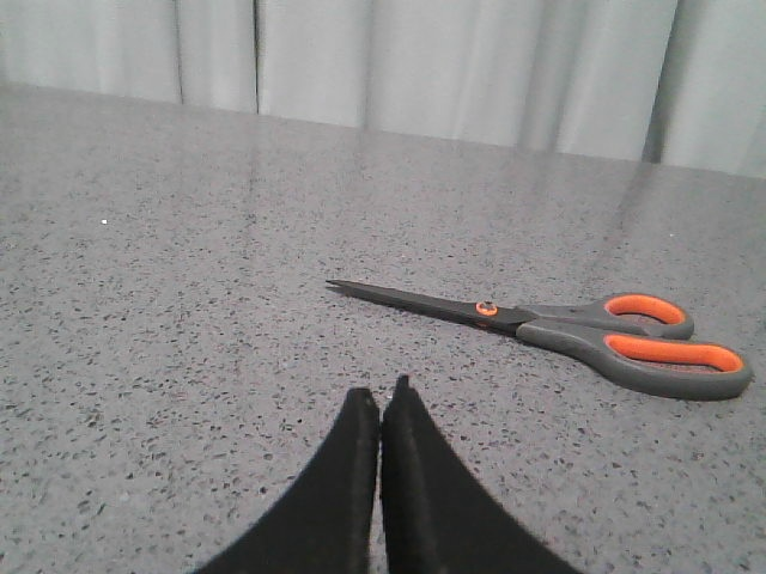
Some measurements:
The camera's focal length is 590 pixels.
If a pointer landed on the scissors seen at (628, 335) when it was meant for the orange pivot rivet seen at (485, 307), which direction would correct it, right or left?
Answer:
left
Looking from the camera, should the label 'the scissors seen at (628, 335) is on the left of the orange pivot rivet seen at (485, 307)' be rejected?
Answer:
yes
